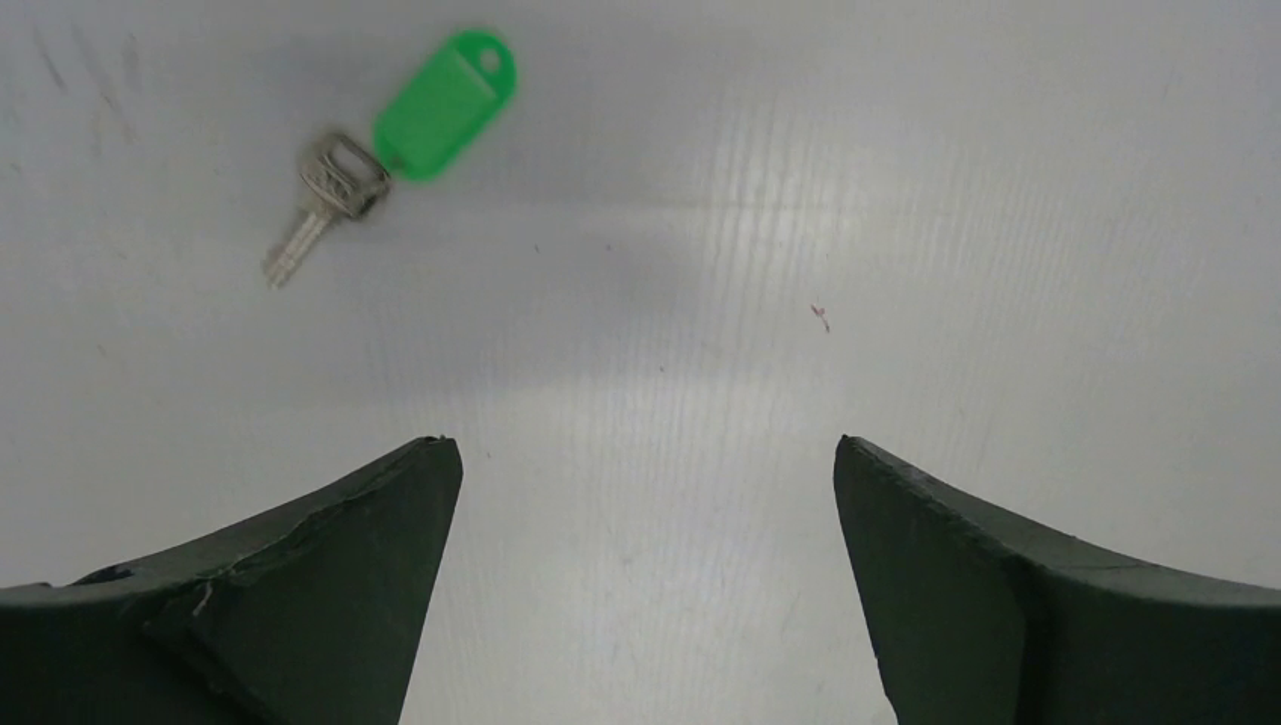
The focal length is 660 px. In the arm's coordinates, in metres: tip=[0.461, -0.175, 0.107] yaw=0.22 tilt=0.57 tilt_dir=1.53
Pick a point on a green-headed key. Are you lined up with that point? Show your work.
Green-headed key: pixel (450, 98)
Where the gripper would land: (608, 344)
Offset right in the picture ≈ -0.046 m
Offset up in the picture ≈ 0.079 m
Picture right, in the arm's axes = (cos(yaw), sin(yaw)) = (cos(0.22), sin(0.22)) = (0.976, 0.218)
Picture up, in the arm's axes = (-sin(yaw), cos(yaw)) = (-0.218, 0.976)
Move = offset right × picture right + offset up × picture up = -0.046 × (0.976, 0.218) + 0.079 × (-0.218, 0.976) = (-0.062, 0.067) m
New position = tip + move = (0.461, -0.175) + (-0.062, 0.067) = (0.399, -0.108) m
Distance to move = √((-0.062)² + 0.067²) = 0.091 m
Lined up (within 0.02 m)? 0.091 ≥ 0.02, so no
